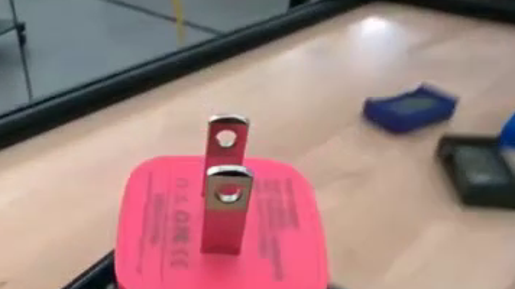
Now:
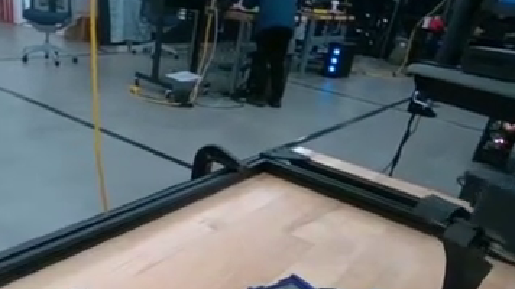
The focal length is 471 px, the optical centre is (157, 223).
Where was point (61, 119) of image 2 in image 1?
[138, 14]
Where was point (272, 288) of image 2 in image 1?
[397, 100]
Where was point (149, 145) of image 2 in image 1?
hidden
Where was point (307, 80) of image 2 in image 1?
out of view
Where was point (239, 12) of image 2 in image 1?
out of view
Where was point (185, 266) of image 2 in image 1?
[289, 89]
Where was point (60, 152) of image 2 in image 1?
[140, 48]
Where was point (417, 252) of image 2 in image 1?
out of view
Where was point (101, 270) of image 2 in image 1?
[194, 97]
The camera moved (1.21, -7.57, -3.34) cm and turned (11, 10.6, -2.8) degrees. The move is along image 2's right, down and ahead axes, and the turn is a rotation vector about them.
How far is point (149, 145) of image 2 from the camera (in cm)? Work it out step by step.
Match in image 1: hidden, so can't triangulate
Depth ≈ 333.0 cm
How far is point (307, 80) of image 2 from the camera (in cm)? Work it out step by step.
Match in image 1: out of view, so can't triangulate
Depth ≈ 534.1 cm
